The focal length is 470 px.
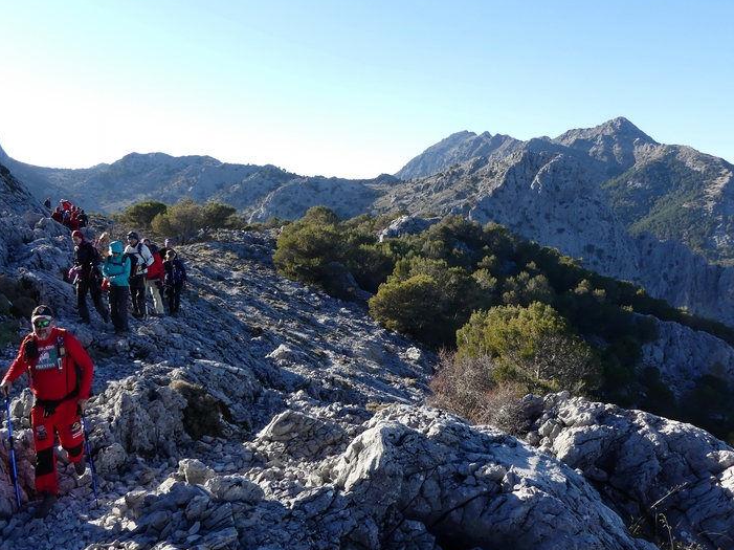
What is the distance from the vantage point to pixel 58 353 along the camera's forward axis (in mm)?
6004

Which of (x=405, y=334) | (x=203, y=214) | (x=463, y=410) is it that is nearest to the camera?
(x=463, y=410)

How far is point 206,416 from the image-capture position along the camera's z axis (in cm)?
855

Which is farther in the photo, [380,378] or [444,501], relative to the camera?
[380,378]

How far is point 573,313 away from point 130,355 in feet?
131

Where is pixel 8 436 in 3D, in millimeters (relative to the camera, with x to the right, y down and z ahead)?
(-4603, 2076, 6227)

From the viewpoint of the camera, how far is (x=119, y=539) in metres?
5.11

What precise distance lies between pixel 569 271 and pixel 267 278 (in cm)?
3414

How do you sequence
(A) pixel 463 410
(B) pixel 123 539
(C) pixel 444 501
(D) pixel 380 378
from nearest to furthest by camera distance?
(B) pixel 123 539, (C) pixel 444 501, (A) pixel 463 410, (D) pixel 380 378

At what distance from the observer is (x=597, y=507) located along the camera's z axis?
22.2 feet

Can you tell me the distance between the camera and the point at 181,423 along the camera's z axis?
8.15 meters

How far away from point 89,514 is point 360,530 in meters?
3.25

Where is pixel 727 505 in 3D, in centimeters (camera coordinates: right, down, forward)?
(643, 411, 823)

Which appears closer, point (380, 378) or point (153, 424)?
point (153, 424)

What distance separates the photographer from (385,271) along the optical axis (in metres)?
37.8

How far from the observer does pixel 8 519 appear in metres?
5.50

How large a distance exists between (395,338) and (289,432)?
1912 cm

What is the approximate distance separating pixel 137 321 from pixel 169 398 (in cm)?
492

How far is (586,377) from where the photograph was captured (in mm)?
20432

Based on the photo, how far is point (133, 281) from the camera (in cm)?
1222

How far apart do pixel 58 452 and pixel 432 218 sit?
199 feet

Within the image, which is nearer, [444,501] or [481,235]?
[444,501]

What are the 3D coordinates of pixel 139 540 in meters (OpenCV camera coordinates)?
(-2.34, 2.74, 4.97)
